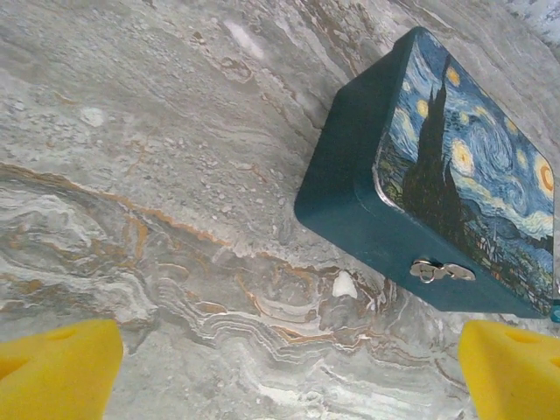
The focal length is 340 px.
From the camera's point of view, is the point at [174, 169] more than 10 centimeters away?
Yes.
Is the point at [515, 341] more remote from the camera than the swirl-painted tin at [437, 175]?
No.
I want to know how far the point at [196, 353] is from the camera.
Roughly 17.4 centimeters.
